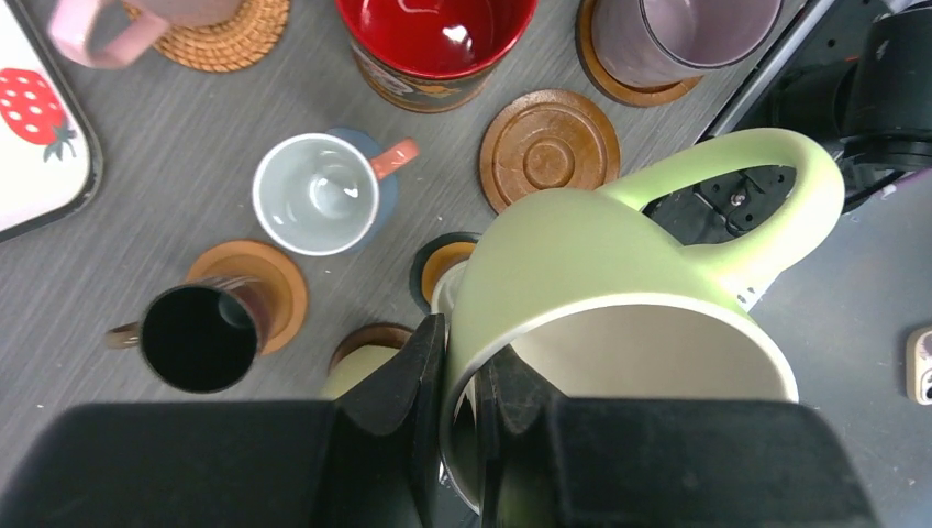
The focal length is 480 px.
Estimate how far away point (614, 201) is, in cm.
13.9
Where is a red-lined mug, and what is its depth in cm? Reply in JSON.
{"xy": [434, 33], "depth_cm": 32.7}
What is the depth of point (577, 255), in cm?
11.1
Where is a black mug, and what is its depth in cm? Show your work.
Position in the image: (199, 337)
Edges: (171, 288), (222, 389)
Size in pixels = sqrt((222 - 171)**2 + (389 - 288)**2) = 113 px
Actual size ~ 6.6 cm
Distance = focal length * actual size / size in pixels = 480 * 6.6 / 113 = 28.0 cm
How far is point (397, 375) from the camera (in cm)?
9.2
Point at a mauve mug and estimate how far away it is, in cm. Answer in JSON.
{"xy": [683, 33], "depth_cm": 34.7}
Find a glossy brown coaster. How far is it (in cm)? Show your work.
Position in the image: (547, 149)
Edges: (479, 162), (612, 127)
Size in pixels = sqrt((612 - 479)**2 + (162 - 127)**2) = 138 px
Actual size ~ 10.5 cm
Distance = focal length * actual size / size in pixels = 480 * 10.5 / 138 = 36.5 cm
